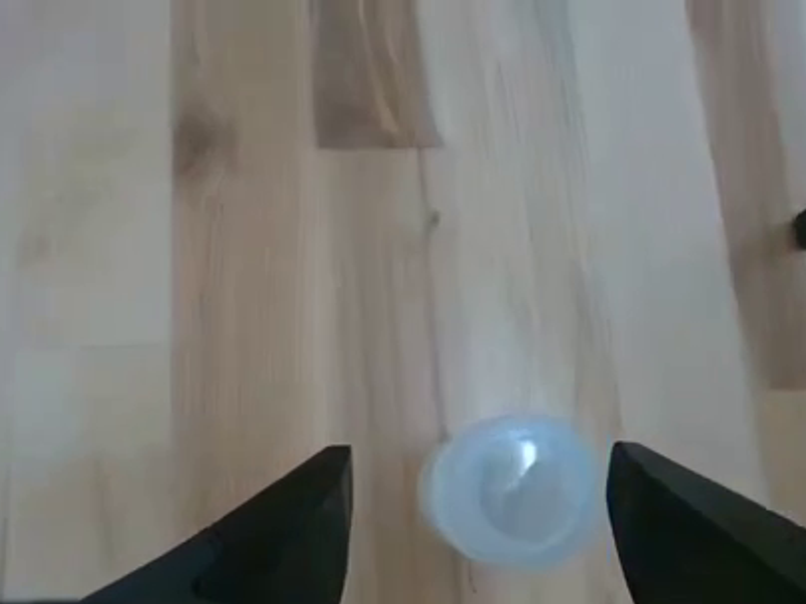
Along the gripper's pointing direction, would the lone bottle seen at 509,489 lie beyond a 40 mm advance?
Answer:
No
